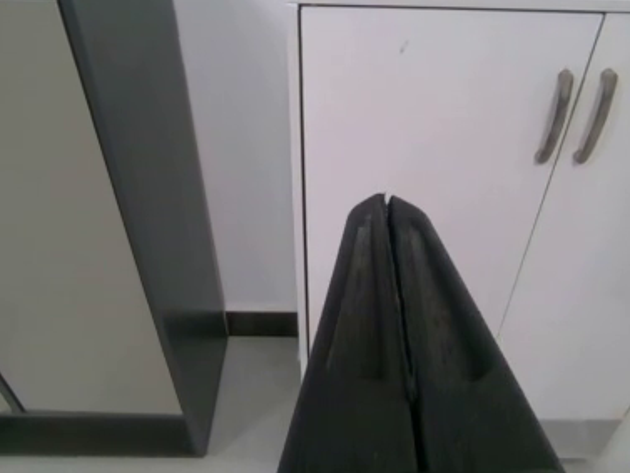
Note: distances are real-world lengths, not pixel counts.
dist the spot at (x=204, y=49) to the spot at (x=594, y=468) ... 1027 millimeters
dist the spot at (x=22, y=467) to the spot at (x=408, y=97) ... 1005 millimeters
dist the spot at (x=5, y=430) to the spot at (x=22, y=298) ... 438 millimeters
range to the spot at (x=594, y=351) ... 805 millimeters
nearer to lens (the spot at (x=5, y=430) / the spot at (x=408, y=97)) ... the spot at (x=408, y=97)
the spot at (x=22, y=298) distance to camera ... 758 millimeters
